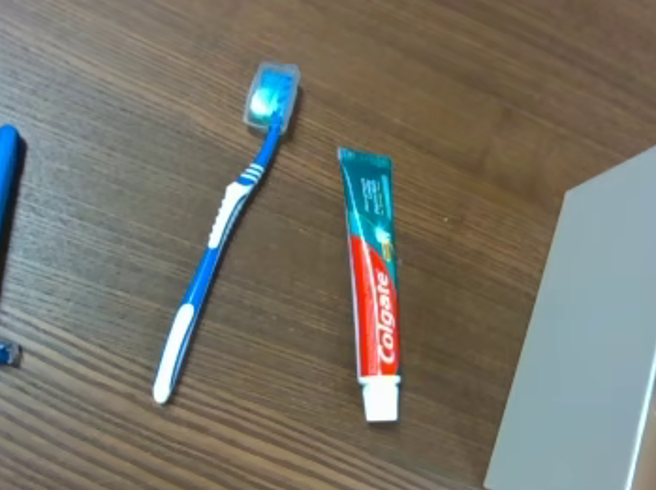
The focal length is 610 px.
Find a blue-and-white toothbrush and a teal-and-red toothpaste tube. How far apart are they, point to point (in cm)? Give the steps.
Blue-and-white toothbrush: pixel (275, 85), depth ≈ 31.9 cm
Teal-and-red toothpaste tube: pixel (367, 169), depth ≈ 32.5 cm
Gap in the image plane ≈ 6.5 cm
Depth gap = 32.5 - 31.9 = 0.6 cm
Distance = √(gap in the image plane² + depth gap²) = √(6.5² + 0.6²) = 6.5 cm
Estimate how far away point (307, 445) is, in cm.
31.1
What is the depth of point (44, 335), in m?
0.29
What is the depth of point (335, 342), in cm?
32.1
